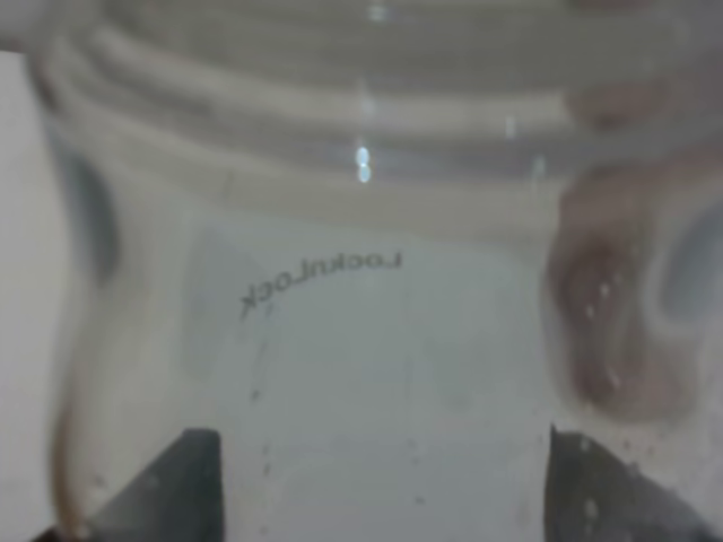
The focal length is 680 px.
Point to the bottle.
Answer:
(340, 283)

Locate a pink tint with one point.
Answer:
(616,317)

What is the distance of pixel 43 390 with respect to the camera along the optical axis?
0.241m
